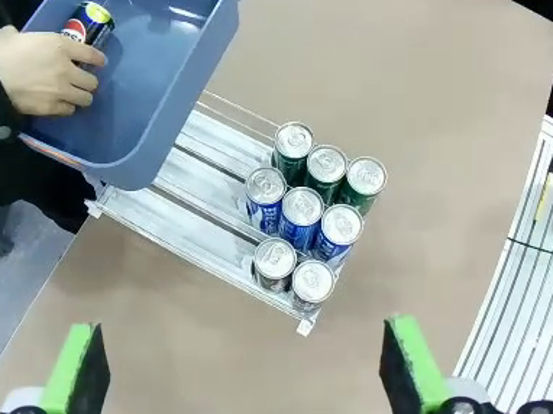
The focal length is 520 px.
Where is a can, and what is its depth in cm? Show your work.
Position in the image: (303, 206)
Edge pixels: (281, 216), (319, 222)
Apparent span = √((319 − 281)² + (222 − 216)²) = 38 px
Actual span ≈ 4.6 cm
Depth = focal length × actual span ÷ apparent span = 520 × 4.6 ÷ 38 = 62.9 cm
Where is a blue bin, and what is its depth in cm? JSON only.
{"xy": [174, 15], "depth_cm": 61.9}
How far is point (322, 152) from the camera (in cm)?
65.8
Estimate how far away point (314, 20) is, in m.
0.912
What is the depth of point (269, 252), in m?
0.628
